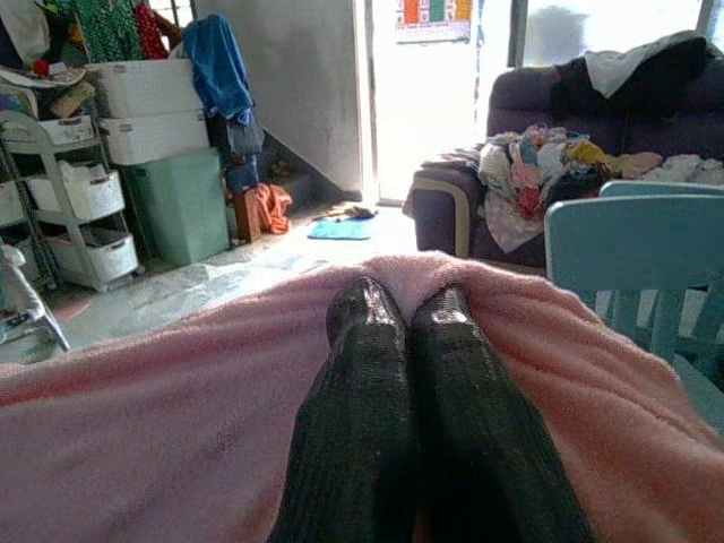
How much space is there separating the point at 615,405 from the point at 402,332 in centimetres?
4.3

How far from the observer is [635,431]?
80 mm

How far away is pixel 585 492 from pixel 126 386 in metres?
0.10

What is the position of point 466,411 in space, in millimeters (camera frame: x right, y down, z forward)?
(14, 18, 61)

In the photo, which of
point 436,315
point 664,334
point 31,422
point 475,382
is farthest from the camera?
point 664,334

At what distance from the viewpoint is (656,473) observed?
0.08 m

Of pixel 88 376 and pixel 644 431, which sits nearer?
pixel 644 431

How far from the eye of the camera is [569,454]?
0.273 ft

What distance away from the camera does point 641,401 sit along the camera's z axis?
0.09 m

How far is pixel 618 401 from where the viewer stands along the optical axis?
86mm

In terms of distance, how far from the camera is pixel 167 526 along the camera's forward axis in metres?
0.09

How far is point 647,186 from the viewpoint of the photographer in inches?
37.68

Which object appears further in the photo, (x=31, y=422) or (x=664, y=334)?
(x=664, y=334)

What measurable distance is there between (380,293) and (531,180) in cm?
159.6

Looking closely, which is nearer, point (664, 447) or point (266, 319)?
point (664, 447)

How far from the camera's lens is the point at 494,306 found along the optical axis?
104mm

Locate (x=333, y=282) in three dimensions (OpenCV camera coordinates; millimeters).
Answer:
(-7, 3, 112)

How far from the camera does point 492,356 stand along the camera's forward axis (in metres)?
0.08

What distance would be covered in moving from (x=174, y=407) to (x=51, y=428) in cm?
3.5

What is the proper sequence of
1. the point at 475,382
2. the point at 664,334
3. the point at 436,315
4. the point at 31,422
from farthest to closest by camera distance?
the point at 664,334
the point at 31,422
the point at 436,315
the point at 475,382

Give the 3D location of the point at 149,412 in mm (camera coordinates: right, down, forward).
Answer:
(-45, 30, 97)

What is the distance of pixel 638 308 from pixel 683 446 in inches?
38.94

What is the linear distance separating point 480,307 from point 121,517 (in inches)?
3.31
